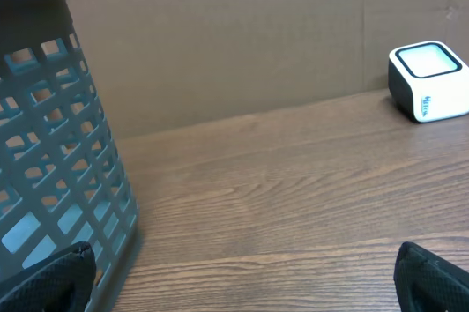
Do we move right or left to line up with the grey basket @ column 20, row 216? Left
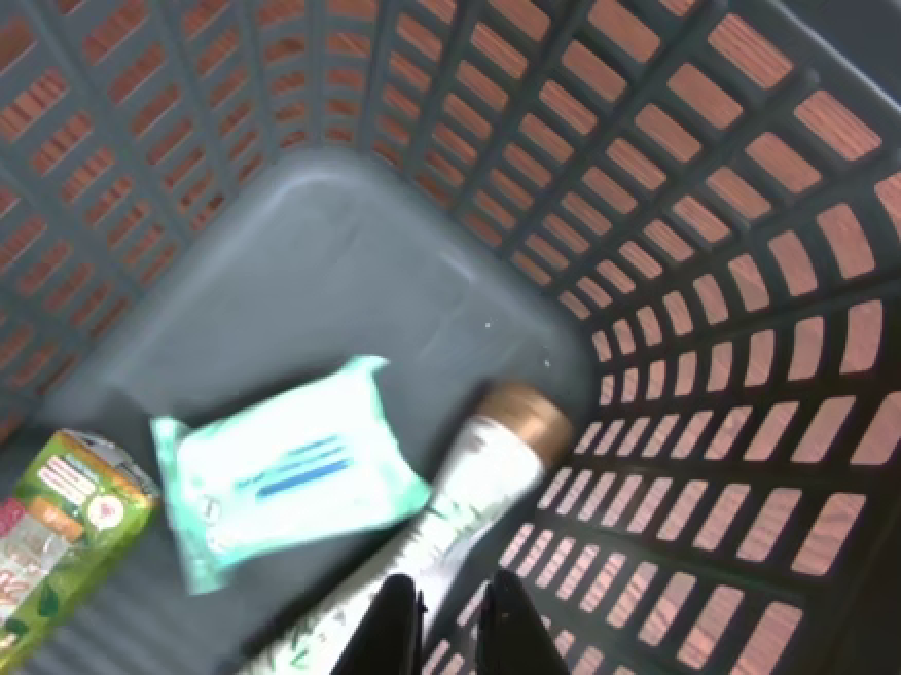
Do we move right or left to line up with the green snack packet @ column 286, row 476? Left
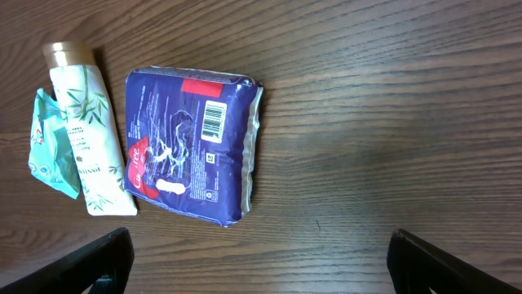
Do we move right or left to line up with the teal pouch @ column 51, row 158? Left
